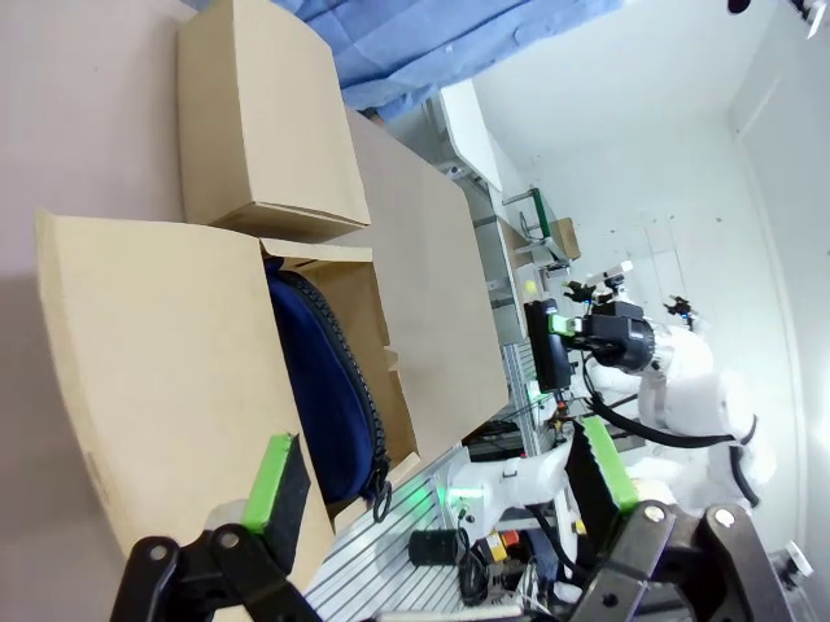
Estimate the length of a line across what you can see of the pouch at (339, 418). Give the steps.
True size ≈ 19.5 cm
Endpoints: (301, 276), (361, 496)
Size in pixels = √((361 - 301)² + (496 - 276)²) = 228 px
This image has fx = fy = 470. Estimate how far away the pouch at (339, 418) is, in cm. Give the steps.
Depth = focal length × true size / size in pixels = 470 × 19.5 / 228 = 40.2 cm
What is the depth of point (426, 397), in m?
0.76
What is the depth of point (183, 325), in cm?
24.2
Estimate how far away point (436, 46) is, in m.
0.72
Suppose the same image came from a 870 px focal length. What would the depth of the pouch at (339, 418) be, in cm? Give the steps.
Depth = focal length × true size / size in pixels = 870 × 19.5 / 228 = 74.4 cm
